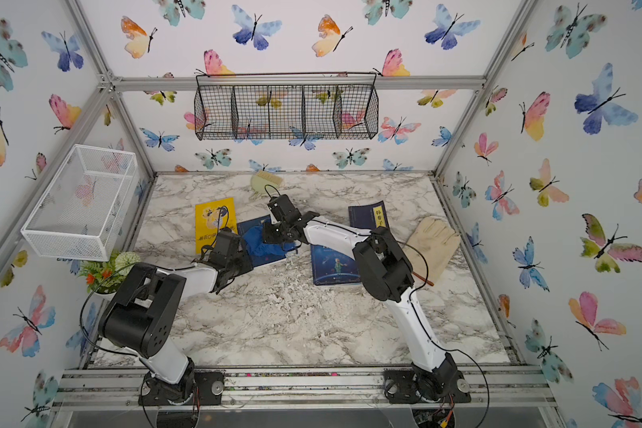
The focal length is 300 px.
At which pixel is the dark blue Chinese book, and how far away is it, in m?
(241, 228), 1.050 m
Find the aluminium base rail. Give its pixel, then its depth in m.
(513, 386), 0.767 m
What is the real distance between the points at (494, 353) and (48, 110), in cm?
132.6
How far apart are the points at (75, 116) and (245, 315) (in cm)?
72.9
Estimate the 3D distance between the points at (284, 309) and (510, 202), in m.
0.733
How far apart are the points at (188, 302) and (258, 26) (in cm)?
82.2
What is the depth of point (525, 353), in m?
0.839
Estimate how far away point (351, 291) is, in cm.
91.7
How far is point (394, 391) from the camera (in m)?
0.743
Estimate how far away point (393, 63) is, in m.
0.930
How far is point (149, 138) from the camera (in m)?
1.140
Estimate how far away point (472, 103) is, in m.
1.004
